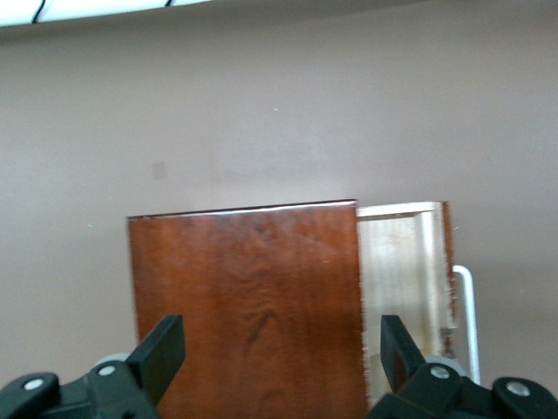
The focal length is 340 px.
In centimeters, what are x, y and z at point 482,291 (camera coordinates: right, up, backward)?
(32.4, -12.5, -54.0)

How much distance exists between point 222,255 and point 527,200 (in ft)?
1.585

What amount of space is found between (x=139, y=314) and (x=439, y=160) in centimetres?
49.0

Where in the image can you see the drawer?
(405,262)

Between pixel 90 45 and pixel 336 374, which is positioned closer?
pixel 336 374

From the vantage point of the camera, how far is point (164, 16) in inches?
23.06

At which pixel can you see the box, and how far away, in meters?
(245, 288), 0.371 meters

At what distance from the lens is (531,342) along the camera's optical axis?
0.534 metres

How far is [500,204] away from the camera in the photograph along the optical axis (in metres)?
0.532

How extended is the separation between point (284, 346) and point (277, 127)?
0.352 meters

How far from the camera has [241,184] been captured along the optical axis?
0.581 metres

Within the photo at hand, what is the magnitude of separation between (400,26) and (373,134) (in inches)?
7.00

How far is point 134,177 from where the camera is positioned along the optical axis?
0.603 m

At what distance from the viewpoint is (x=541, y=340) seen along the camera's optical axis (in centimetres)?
53.2

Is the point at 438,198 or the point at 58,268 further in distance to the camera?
the point at 58,268

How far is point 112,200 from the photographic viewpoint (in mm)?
610

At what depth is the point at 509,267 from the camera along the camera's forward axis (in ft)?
1.752

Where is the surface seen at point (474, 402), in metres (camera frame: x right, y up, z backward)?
(0.056, -0.055, -0.097)

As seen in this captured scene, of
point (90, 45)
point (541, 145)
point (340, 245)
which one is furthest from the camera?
point (90, 45)
